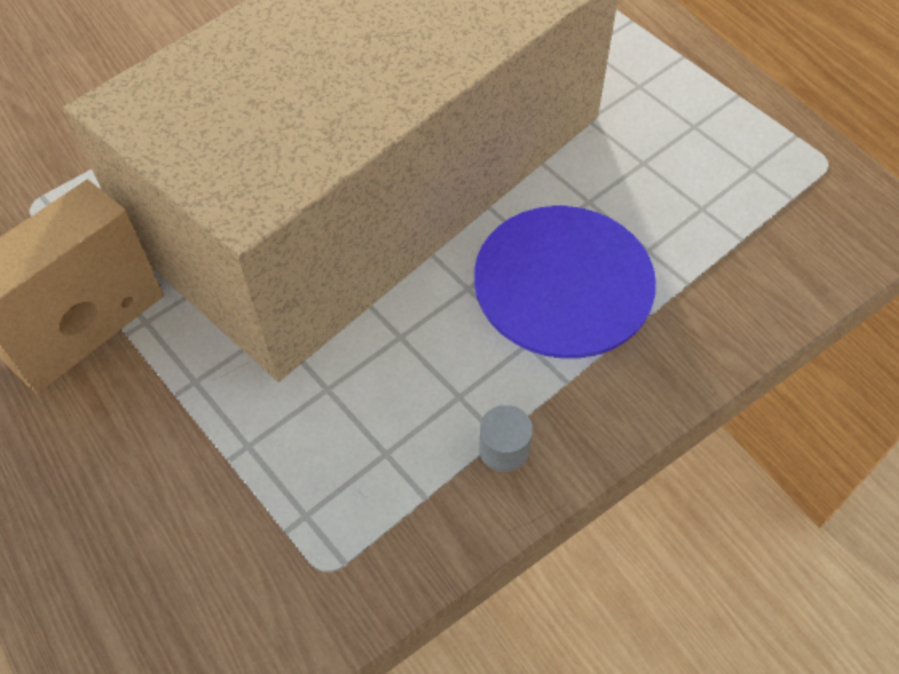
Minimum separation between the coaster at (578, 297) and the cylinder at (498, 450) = 4.2 centimeters
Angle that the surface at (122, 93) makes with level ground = 0 degrees
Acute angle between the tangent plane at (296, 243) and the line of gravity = 0 degrees
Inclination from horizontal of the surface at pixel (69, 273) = 90 degrees
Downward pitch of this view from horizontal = 58 degrees
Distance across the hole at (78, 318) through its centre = 1.9 centimeters
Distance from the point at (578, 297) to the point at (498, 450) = 10.4 centimeters
